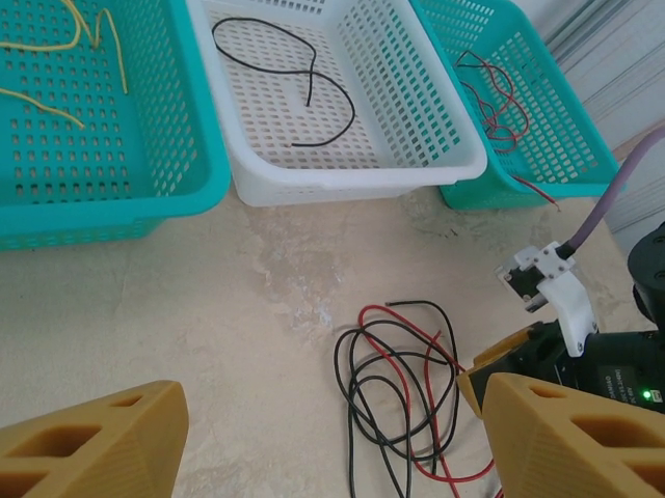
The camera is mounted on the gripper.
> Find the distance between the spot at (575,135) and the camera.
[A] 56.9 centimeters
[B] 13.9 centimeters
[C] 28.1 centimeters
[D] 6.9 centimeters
A
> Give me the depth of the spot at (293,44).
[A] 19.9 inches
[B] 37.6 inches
A
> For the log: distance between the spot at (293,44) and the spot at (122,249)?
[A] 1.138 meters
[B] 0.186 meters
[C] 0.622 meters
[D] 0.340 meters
D
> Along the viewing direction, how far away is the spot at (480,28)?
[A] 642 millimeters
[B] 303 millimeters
A
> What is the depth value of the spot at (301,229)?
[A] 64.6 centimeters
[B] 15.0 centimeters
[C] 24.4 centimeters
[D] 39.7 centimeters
D
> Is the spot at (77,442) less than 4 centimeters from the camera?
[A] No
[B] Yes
A
